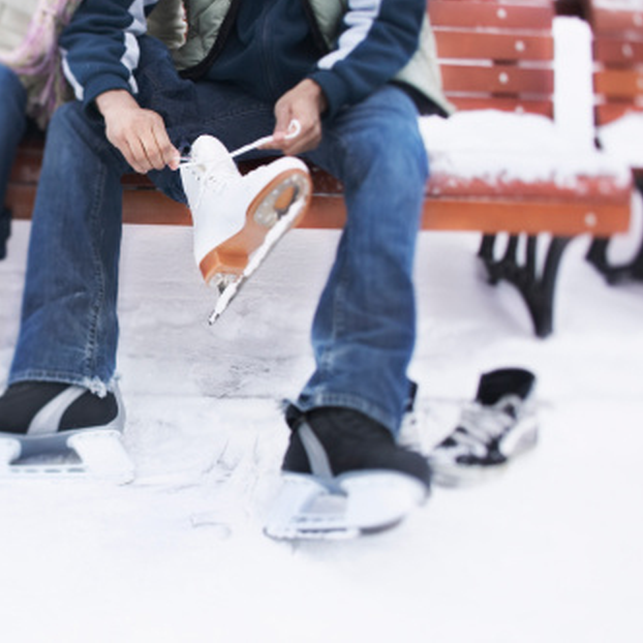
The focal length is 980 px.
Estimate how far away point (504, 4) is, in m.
2.20
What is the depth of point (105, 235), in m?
1.55
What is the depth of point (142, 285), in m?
1.89
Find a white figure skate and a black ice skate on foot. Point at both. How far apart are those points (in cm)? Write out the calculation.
White figure skate: pixel (239, 212), depth ≈ 138.7 cm
Black ice skate on foot: pixel (35, 438), depth ≈ 144.7 cm
Gap in the image plane ≈ 44.4 cm
Depth gap = 144.7 - 138.7 = 6.0 cm
Total distance = sqrt(gap in the image plane^2 + depth gap^2) = sqrt(44.4^2 + 6.0^2) = 44.8 cm
